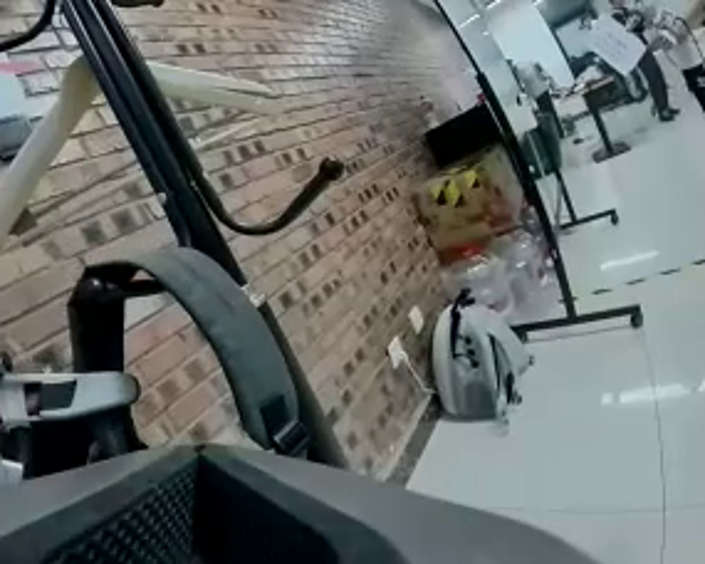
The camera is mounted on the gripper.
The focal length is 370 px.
- Out of the point at (25, 194) and the point at (325, 28), which one is the farther away?
- the point at (325, 28)
- Say how much deeper the point at (382, 335) sits than the rack located at (124, 87). No need to be exact.
- 110 cm
- Of the point at (149, 75) and the point at (498, 446), which sits deeper in the scene?
- the point at (498, 446)
- Distance of the point at (77, 30) from camera < 58 cm? (Y/N)
- Y
- How far does the point at (364, 362) lie from the point of view of this shot? No need to be exact.
- 125 cm
